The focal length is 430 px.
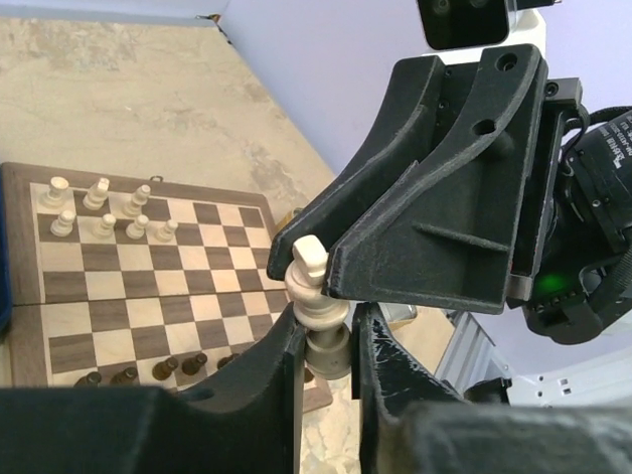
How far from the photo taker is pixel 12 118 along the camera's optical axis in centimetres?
47.5

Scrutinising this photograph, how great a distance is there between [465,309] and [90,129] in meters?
0.51

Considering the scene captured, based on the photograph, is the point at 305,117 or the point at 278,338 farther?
the point at 305,117

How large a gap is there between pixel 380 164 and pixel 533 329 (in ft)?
0.62

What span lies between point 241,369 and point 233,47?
0.82 metres

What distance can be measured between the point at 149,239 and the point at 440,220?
0.39 m

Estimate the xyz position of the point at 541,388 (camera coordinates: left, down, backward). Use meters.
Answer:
(-0.266, 0.179, -0.481)

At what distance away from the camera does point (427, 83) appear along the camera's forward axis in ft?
0.55

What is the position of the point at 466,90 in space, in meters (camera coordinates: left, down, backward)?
(-0.061, -0.059, -0.168)

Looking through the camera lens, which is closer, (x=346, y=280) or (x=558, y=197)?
(x=346, y=280)

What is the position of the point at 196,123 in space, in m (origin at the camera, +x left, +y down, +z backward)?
(0.168, -0.162, -0.639)

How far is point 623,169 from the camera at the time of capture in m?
0.20

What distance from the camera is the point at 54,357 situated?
35.8 cm

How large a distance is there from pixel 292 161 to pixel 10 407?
715mm

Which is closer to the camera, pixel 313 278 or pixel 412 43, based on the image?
pixel 313 278

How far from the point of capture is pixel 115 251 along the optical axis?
0.44 meters

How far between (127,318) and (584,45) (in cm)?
64.9

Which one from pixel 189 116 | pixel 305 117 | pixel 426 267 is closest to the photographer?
pixel 426 267

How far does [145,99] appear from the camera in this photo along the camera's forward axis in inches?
23.76

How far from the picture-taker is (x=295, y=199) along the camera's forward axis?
0.69 meters

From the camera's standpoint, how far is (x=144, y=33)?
2.213ft

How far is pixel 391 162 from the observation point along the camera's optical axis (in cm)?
15.0

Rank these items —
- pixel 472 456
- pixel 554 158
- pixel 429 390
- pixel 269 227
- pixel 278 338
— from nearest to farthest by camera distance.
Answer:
pixel 472 456 → pixel 429 390 → pixel 278 338 → pixel 554 158 → pixel 269 227
